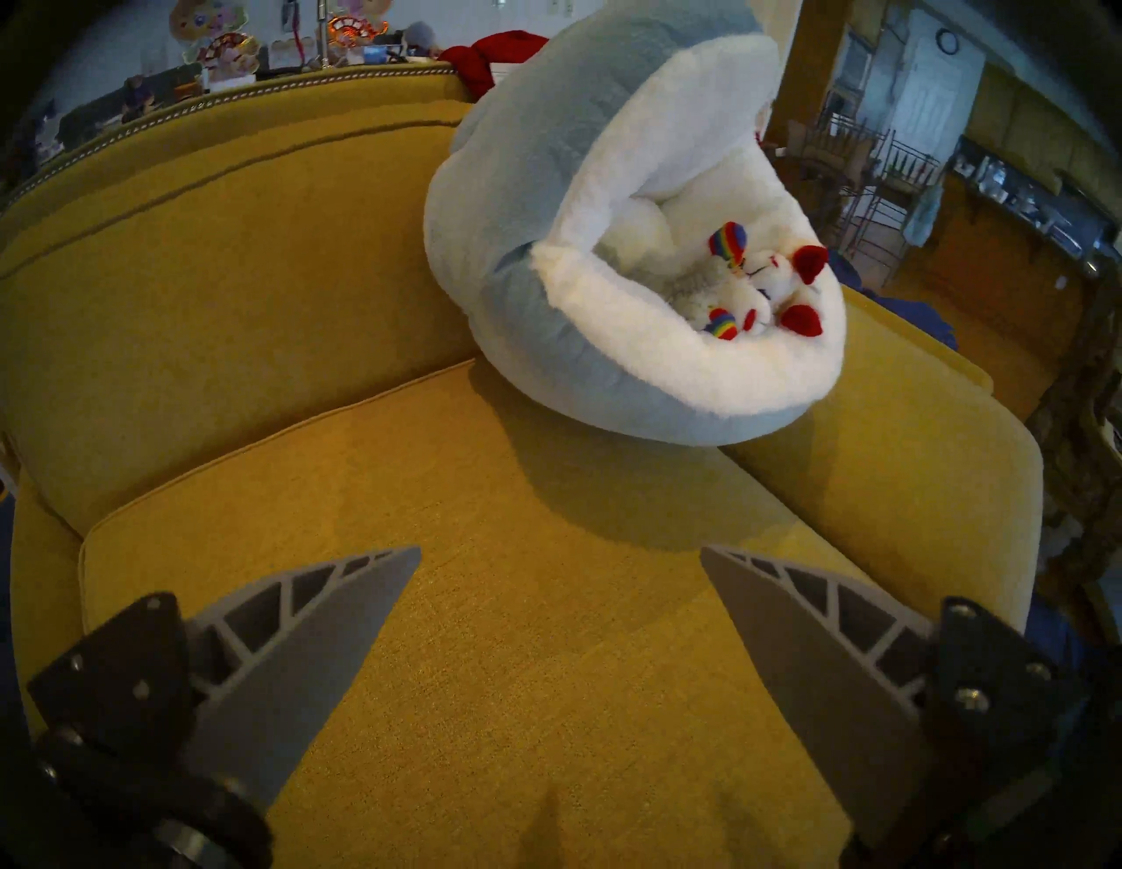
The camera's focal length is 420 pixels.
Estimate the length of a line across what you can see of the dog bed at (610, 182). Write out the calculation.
Real size ≈ 27.1 cm
Opposite edges: (570, 27), (678, 444)
Apparent size = √((678 − 570)² + (444 − 27)²) = 431 px
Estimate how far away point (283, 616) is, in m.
0.068
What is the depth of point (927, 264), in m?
3.123
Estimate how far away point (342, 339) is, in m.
0.399
